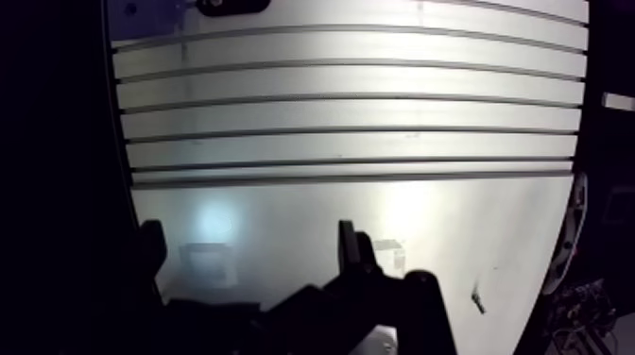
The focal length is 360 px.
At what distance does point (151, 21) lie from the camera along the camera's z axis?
39.7cm

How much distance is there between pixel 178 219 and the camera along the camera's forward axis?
0.582 m

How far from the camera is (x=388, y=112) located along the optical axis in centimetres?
52.2

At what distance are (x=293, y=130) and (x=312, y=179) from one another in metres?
0.082

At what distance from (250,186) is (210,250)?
14.5 cm

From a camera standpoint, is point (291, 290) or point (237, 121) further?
point (291, 290)

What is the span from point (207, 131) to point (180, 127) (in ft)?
0.143

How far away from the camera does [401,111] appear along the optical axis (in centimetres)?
52.2

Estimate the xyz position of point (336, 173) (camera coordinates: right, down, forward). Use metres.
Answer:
(0.036, -0.021, 0.561)

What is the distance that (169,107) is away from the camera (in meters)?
0.515

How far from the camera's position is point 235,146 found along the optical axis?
1.773ft

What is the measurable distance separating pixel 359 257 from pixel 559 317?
245.6 centimetres

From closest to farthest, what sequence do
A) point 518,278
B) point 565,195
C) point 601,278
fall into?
point 565,195
point 518,278
point 601,278

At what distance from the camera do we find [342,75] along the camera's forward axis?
0.500 metres

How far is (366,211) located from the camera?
0.575 m

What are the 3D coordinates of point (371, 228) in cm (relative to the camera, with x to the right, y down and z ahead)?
(9.5, 6.9, 58.9)

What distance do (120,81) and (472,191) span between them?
1.968 ft

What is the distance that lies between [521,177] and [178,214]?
591 millimetres

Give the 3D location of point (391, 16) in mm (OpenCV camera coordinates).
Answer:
(110, -242, 464)

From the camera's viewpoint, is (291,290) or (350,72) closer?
(350,72)

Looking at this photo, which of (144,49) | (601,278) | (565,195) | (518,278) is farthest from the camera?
(601,278)

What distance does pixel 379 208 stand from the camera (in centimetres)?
57.4
